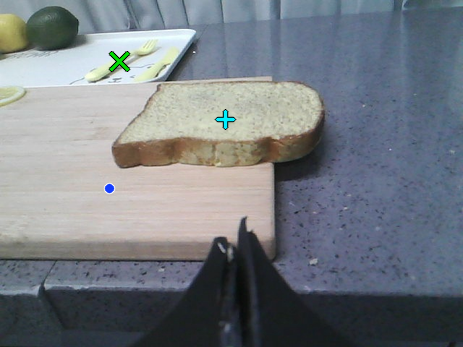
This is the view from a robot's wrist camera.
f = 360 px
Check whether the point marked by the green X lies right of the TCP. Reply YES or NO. NO.
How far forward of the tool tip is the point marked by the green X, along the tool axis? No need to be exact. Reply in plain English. It's 41 centimetres.
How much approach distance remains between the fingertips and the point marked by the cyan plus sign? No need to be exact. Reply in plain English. Around 16 centimetres to go.
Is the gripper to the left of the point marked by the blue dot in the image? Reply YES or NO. NO.
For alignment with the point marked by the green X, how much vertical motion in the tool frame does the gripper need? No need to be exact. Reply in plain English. Target offset 3 centimetres up.
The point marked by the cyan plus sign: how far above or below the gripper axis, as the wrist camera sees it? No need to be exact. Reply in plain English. Offset is 1 centimetre up.
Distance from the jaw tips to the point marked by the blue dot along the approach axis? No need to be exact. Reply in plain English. Roughly 11 centimetres.
